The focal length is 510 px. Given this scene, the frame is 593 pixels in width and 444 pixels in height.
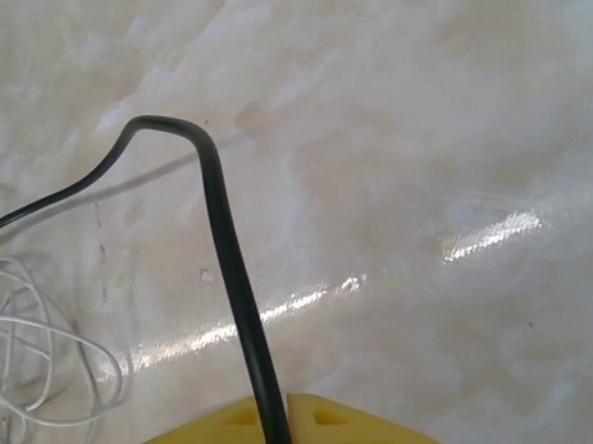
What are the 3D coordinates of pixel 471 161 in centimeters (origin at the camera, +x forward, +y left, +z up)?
(16.3, -5.6, 1.9)

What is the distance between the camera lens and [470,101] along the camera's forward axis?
165 millimetres

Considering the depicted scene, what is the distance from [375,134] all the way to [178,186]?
0.235ft

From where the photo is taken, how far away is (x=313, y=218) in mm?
171

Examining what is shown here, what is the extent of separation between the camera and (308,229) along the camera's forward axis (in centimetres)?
17.1

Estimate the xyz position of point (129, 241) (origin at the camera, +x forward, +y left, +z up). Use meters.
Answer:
(0.182, 0.061, -0.007)

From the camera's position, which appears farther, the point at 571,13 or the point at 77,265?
the point at 77,265

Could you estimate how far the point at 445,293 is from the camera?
16.2cm

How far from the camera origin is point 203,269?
177 millimetres

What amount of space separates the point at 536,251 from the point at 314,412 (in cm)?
10.7

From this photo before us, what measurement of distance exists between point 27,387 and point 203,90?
0.427 ft

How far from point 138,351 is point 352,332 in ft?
0.253

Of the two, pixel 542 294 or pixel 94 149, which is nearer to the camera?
pixel 542 294

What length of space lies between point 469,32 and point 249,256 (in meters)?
0.104

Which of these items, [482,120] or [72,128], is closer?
[482,120]

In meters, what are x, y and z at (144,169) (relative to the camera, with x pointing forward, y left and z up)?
(0.183, 0.056, 0.019)

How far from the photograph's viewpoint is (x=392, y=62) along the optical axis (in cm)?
17.0

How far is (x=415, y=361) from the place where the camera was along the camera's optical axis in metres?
0.162

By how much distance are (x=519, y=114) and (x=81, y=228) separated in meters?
0.158

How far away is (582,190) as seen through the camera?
157 millimetres

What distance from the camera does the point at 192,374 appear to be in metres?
0.175
